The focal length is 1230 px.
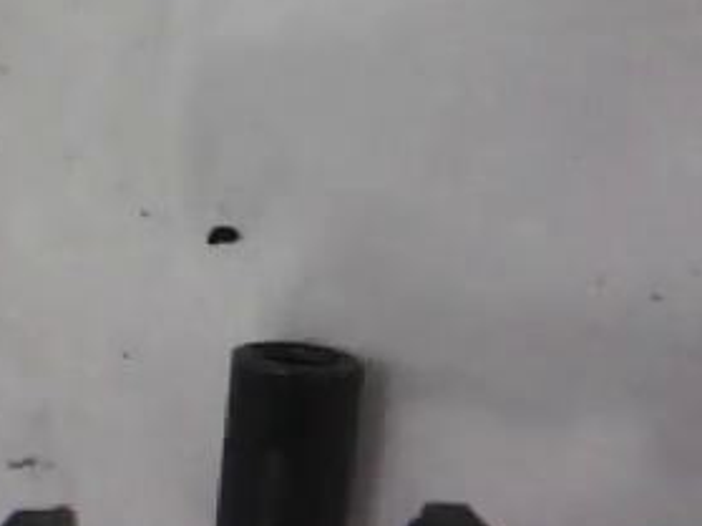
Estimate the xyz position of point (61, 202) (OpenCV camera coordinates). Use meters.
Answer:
(-0.041, -0.009, 0.173)

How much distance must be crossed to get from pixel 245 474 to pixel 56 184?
0.049 m

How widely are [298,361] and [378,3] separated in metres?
0.049

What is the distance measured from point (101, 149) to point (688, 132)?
0.079 metres

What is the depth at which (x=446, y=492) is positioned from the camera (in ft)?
0.564

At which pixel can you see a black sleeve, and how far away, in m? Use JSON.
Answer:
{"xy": [290, 479], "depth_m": 0.159}

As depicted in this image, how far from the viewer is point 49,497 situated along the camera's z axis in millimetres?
177

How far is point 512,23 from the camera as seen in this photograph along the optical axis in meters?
0.165

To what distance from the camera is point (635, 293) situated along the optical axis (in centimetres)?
16.7

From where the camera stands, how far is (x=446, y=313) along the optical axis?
169 mm

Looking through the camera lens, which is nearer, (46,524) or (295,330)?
(46,524)

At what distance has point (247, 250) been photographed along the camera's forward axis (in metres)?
0.171

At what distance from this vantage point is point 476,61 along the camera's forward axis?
0.166 metres

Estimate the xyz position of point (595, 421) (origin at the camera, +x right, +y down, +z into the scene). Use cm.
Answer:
(3.2, 2.1, 16.9)

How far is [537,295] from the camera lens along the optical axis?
0.551 ft

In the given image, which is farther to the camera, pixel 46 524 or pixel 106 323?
pixel 106 323
